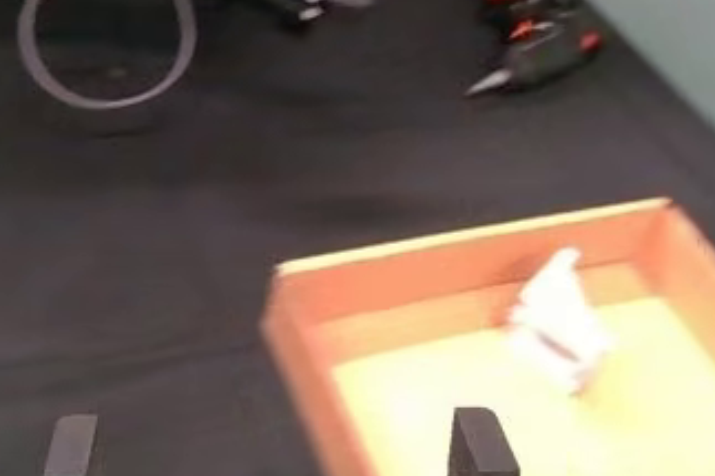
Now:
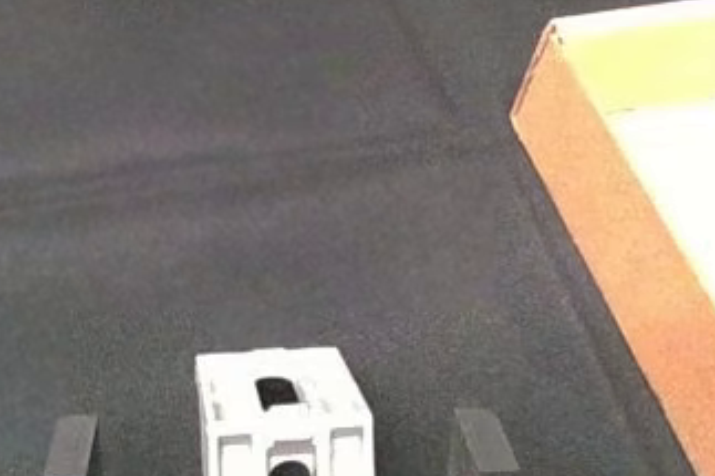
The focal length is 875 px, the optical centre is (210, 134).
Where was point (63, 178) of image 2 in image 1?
out of view
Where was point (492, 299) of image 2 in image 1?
[243, 460]
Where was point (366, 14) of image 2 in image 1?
[166, 246]
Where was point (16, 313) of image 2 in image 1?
out of view
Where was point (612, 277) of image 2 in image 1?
[321, 441]
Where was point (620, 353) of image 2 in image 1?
out of view
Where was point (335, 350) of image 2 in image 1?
out of view
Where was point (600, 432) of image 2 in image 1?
out of view
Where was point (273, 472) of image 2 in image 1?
out of view
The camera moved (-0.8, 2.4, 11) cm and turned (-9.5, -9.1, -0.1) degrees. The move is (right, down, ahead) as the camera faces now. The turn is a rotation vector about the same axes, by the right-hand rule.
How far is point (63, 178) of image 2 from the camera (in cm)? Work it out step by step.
Same point in image 1: out of view, so can't triangulate
Depth ≈ 24.4 cm
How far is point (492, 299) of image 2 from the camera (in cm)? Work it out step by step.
Same point in image 1: (243, 460)
Lens distortion: small
Corrected for the turn = (243, 460) rotated by (9.5, 9.1, 0.1) degrees = (379, 307)
Disparity in x = 379 - 492 = -113 px
Pixels from centre = 379 - 210 = 169 px
Depth = (focal length * move right - pixels from centre * move ahead) / disparity = (875 * (-0.8) - 169 * 11) / (-113) = (-700 - 1859) / (-113) = -2559 / (-113) = 22.6 cm
